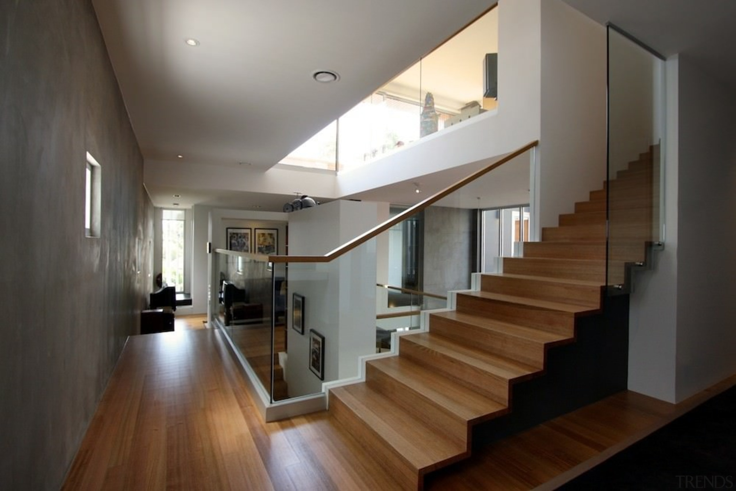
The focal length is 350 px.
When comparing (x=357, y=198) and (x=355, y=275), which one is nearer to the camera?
(x=355, y=275)

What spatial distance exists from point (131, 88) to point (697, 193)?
5.50 meters

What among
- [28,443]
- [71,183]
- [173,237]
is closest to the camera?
[28,443]

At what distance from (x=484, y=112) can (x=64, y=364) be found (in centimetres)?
470

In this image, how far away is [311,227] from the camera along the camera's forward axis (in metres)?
6.14

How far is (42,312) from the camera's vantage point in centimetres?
158

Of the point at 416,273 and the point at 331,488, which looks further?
the point at 416,273

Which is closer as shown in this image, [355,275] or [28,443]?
[28,443]

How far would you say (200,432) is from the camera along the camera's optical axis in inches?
100

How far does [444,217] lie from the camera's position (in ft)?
13.1

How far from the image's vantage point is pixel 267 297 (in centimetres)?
324

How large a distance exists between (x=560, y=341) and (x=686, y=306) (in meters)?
1.65

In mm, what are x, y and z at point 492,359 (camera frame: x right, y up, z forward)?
(939, -855, 2668)

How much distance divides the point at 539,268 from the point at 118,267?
4316 millimetres

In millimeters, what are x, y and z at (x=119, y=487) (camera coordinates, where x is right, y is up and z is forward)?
(-1381, -1347, 1975)

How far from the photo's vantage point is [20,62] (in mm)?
1327

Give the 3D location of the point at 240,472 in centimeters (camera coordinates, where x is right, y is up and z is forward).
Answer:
(-76, -135, 212)

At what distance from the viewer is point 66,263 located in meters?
1.92

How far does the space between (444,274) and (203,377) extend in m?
2.71

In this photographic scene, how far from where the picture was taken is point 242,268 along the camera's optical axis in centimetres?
461

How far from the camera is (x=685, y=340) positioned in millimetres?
3211

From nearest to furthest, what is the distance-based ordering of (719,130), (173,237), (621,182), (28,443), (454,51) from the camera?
1. (28,443)
2. (621,182)
3. (719,130)
4. (454,51)
5. (173,237)

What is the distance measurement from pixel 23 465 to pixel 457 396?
2.22m
